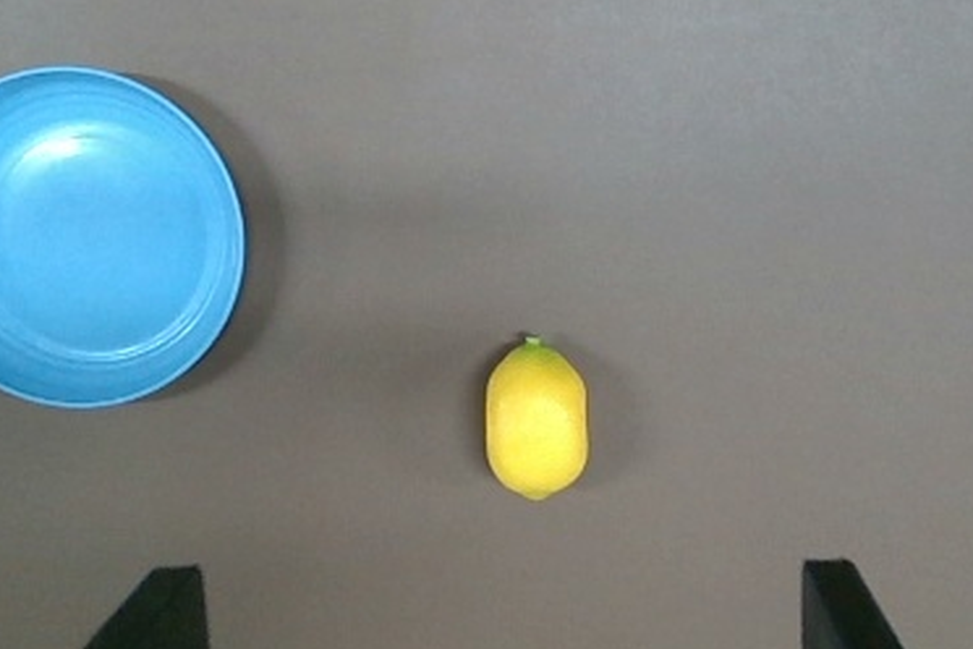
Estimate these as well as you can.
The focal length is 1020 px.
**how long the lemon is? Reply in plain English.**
I'd guess 8.9 centimetres.

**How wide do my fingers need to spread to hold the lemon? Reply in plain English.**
I'd estimate 5.4 centimetres.

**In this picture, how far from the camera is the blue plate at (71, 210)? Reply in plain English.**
That's 58.9 centimetres.

